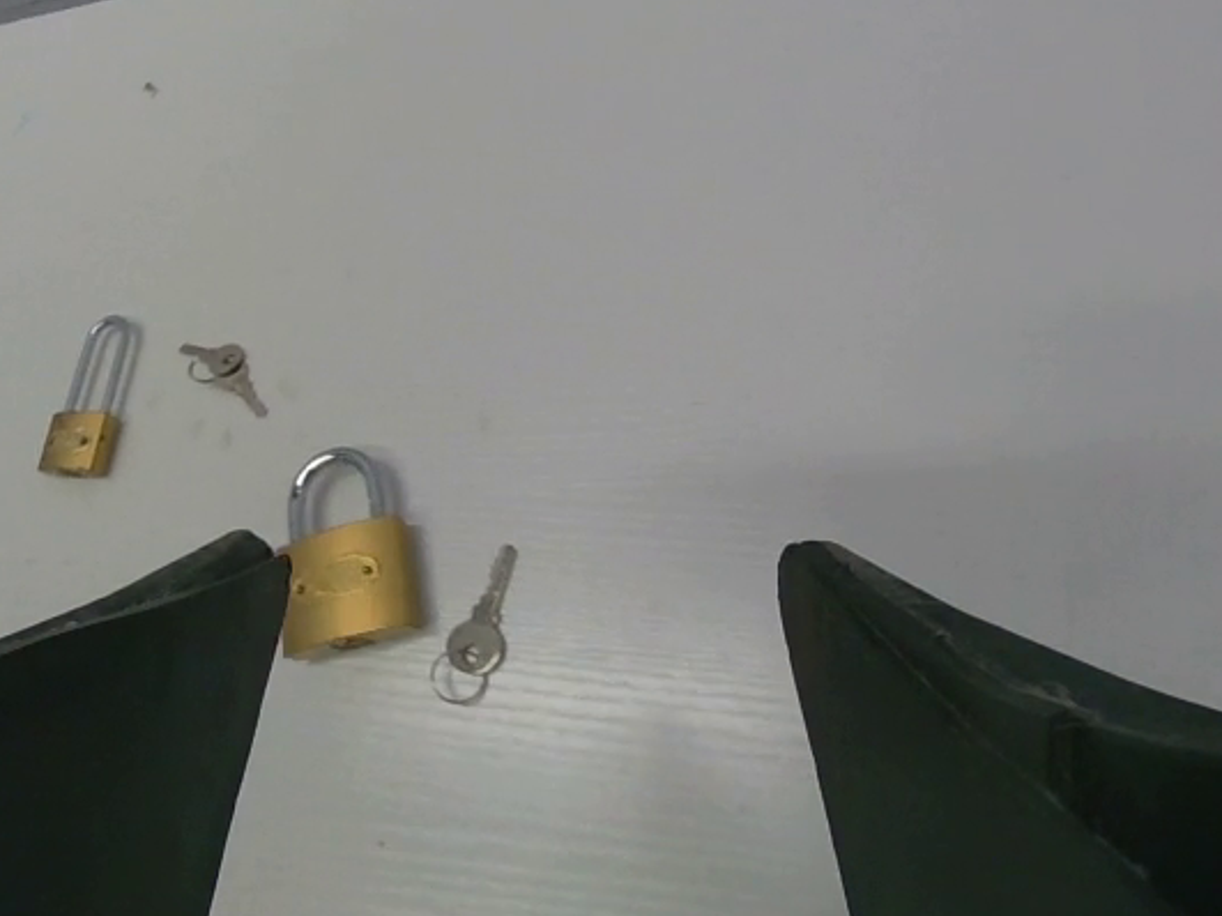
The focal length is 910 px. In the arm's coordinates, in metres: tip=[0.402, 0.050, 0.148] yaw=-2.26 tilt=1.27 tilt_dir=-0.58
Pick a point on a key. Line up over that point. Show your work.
Key: pixel (224, 360)
Spot straight below the gripper: (685, 672)
Offset right in the image ≈ -0.184 m
Offset up in the image ≈ 0.134 m
Image right, in the arm's axes = (cos(yaw), sin(yaw)) = (cos(-2.26), sin(-2.26)) = (-0.636, -0.772)
Image up, in the arm's axes = (-sin(yaw), cos(yaw)) = (0.772, -0.636)
Move = offset right × image right + offset up × image up = -0.184 × (-0.636, -0.772) + 0.134 × (0.772, -0.636) = (0.220, 0.057) m
Target = tip + move = (0.402, 0.050) + (0.220, 0.057) = (0.622, 0.107) m
Length of the move = √(0.220² + 0.057²) = 0.227 m
Lined up already (within 0.02 m)? 0.227 ≥ 0.02, so no
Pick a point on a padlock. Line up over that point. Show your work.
Padlock: pixel (353, 583)
Spot straight below the gripper: (685, 672)
Offset right in the image ≈ -0.108 m
Offset up in the image ≈ 0.032 m
Image right, in the arm's axes = (cos(yaw), sin(yaw)) = (cos(-2.26), sin(-2.26)) = (-0.636, -0.772)
Image up, in the arm's axes = (-sin(yaw), cos(yaw)) = (0.772, -0.636)
Move = offset right × image right + offset up × image up = -0.108 × (-0.636, -0.772) + 0.032 × (0.772, -0.636) = (0.093, 0.063) m
Target = tip + move = (0.402, 0.050) + (0.093, 0.063) = (0.495, 0.113) m
Length of the move = √(0.093² + 0.063²) = 0.112 m
Lined up already (within 0.02 m)? 0.112 ≥ 0.02, so no
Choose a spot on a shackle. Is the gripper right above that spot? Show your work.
Shackle: pixel (302, 509)
Spot straight below the gripper: (685, 672)
Offset right in the image ≈ -0.140 m
Offset up in the image ≈ 0.065 m
Image right, in the arm's axes = (cos(yaw), sin(yaw)) = (cos(-2.26), sin(-2.26)) = (-0.636, -0.772)
Image up, in the arm's axes = (-sin(yaw), cos(yaw)) = (0.772, -0.636)
Move = offset right × image right + offset up × image up = -0.140 × (-0.636, -0.772) + 0.065 × (0.772, -0.636) = (0.139, 0.067) m
Target = tip + move = (0.402, 0.050) + (0.139, 0.067) = (0.541, 0.117) m
Length of the move = √(0.139² + 0.067²) = 0.154 m
Lined up (within 0.02 m)? 0.154 ≥ 0.02, so no
